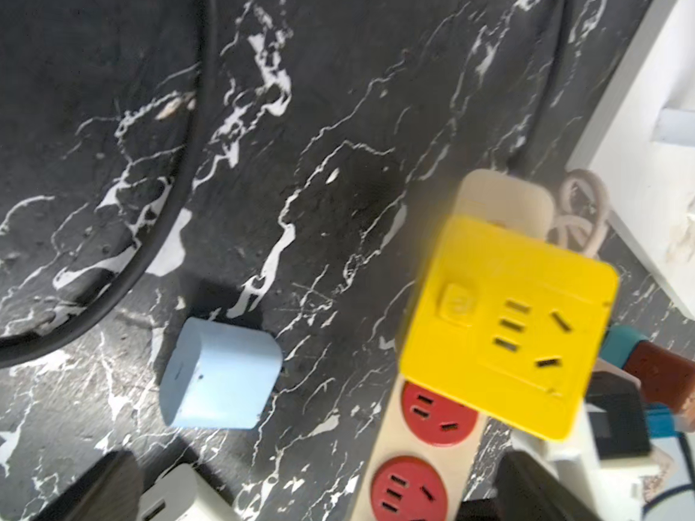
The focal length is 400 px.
Is the closest approach of the TCP's axis to the yellow cube adapter seen at x=514, y=304 within 5 cm?
(1) No
(2) Yes
=> 1
Am I, at my fingertips, closer than 8 cm to the red socket seen at x=410, y=497?
(1) Yes
(2) No
=> 2
Give the along-axis distance from the fingertip plane to the yellow cube adapter seen at x=514, y=304.
(1) 14.4 cm
(2) 24.8 cm
(3) 4.9 cm
(4) 8.4 cm
=> 3
